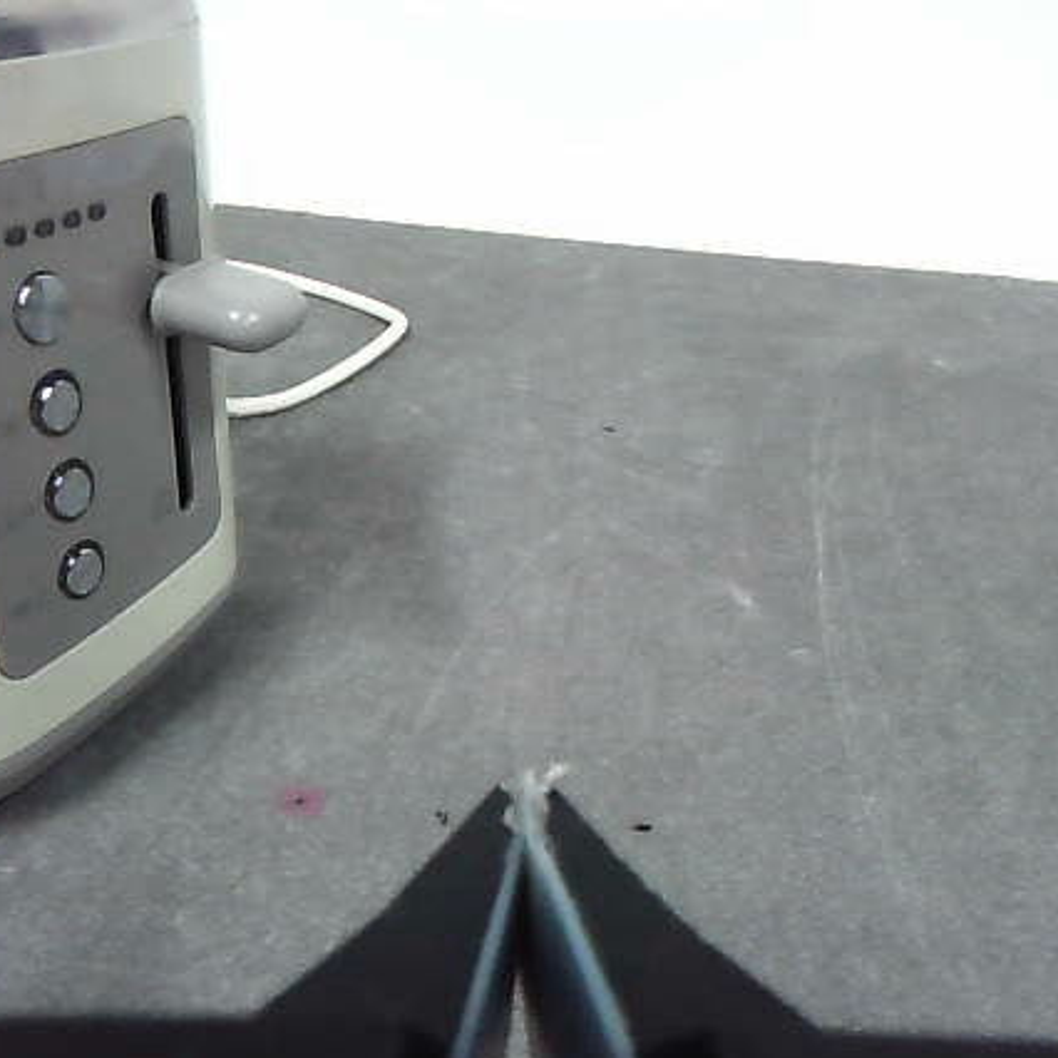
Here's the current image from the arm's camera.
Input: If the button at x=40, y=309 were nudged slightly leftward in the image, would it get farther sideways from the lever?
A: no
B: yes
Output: B: yes
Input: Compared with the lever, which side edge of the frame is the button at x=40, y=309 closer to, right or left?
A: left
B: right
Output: A: left
